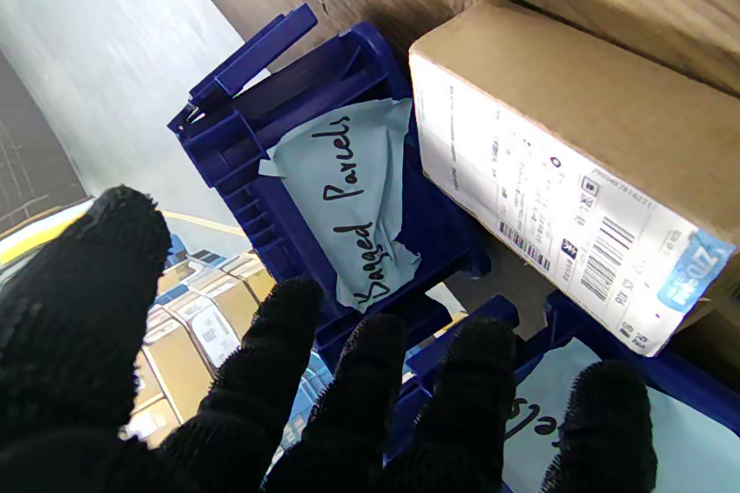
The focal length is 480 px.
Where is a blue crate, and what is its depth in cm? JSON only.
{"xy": [235, 120], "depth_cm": 28.2}
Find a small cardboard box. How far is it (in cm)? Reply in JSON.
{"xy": [636, 179], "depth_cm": 13.3}
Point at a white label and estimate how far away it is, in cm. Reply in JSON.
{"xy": [586, 227], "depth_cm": 16.0}
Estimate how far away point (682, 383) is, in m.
0.205
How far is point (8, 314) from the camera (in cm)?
6.5
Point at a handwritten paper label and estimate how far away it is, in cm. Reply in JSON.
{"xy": [336, 160], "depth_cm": 30.4}
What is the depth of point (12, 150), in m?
0.731
